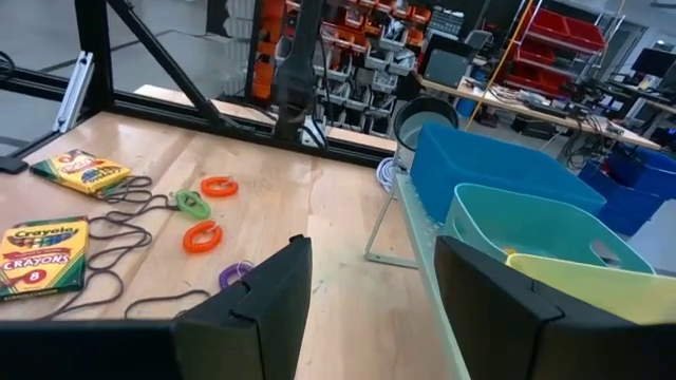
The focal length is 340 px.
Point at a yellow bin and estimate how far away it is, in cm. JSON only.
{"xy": [635, 295], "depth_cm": 25.6}
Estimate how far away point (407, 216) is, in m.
0.37
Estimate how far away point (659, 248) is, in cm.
267.9
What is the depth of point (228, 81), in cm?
277.4
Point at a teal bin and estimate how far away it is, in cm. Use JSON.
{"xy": [505, 222], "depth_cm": 33.8}
